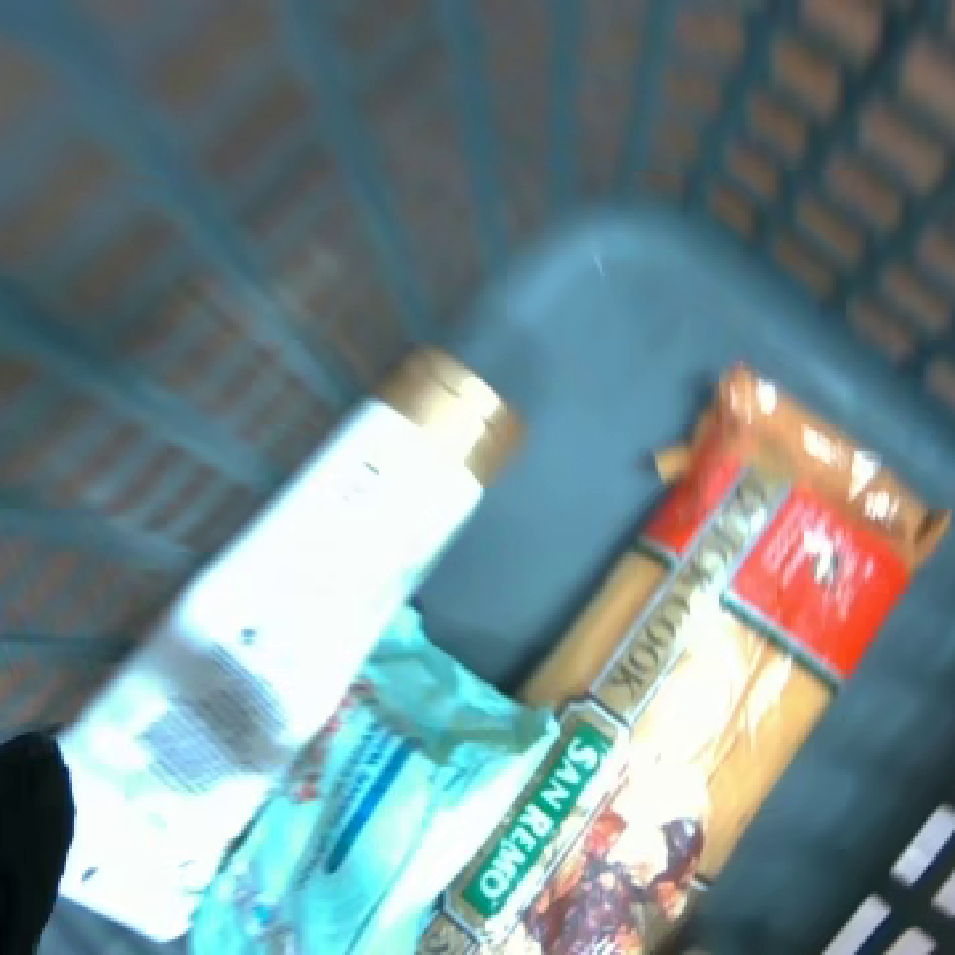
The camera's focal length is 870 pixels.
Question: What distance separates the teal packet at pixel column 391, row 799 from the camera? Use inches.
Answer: 10.4

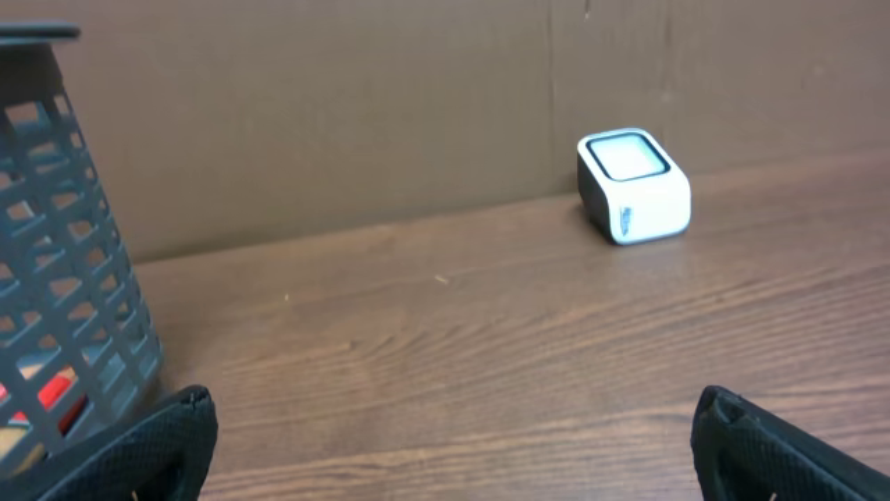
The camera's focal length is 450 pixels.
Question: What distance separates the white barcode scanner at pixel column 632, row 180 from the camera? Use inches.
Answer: 18.6

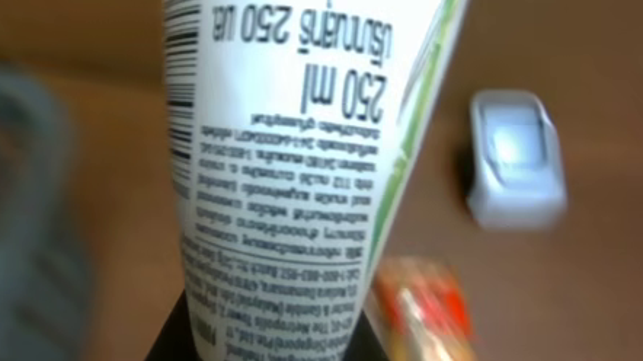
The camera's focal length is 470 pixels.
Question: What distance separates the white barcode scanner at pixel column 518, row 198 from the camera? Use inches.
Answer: 20.8

